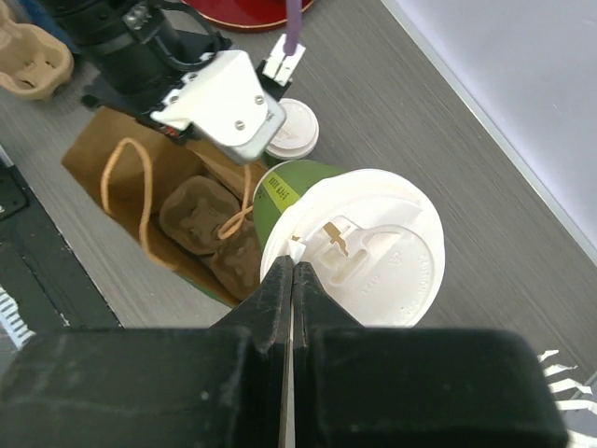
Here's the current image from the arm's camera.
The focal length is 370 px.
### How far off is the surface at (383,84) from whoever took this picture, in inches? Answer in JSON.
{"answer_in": 26.4}

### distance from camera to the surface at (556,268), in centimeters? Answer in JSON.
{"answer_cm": 64.5}

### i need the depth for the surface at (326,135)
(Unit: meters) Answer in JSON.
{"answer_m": 0.636}

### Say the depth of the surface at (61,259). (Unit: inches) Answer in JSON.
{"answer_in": 21.2}

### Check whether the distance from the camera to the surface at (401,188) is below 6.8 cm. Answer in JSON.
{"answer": false}

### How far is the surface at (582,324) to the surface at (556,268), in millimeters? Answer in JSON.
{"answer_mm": 103}

